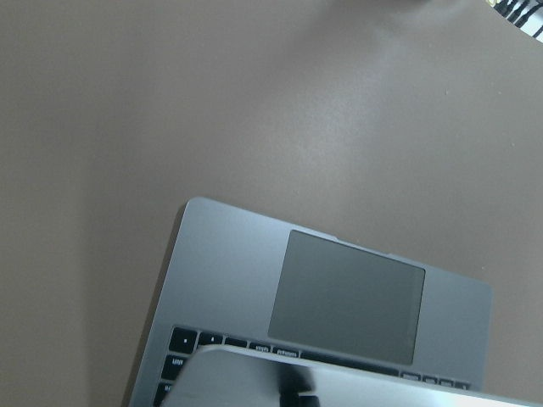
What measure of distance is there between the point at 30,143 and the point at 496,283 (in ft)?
1.408

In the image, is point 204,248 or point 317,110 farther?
point 317,110

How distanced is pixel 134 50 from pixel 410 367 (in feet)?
1.126

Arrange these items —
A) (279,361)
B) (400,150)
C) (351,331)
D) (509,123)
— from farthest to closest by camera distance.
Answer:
(509,123) > (400,150) > (351,331) > (279,361)

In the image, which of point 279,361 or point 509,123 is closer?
point 279,361

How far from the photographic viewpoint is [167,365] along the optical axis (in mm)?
273

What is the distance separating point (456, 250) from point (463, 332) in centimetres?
7.7

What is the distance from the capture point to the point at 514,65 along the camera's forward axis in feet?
1.456

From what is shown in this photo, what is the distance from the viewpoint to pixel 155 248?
0.286 meters

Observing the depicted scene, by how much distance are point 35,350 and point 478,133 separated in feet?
1.428

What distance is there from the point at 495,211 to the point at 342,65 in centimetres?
22.0

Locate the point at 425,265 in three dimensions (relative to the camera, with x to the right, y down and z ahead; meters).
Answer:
(0.140, 0.055, 0.359)

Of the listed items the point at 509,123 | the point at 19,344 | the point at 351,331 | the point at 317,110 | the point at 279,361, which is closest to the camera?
the point at 279,361

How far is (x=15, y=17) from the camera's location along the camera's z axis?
27.1 cm

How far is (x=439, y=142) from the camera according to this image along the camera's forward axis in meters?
0.393

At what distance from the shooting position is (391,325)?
33.9cm

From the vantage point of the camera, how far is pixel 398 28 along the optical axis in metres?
0.391

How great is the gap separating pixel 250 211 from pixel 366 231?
0.108m

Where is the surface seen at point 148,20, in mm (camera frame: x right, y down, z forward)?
(-95, -143, 304)

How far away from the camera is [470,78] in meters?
0.417

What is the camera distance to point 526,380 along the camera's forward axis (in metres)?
0.397

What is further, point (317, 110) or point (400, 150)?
point (400, 150)

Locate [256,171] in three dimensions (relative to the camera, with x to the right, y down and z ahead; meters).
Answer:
(-0.012, -0.028, 0.321)
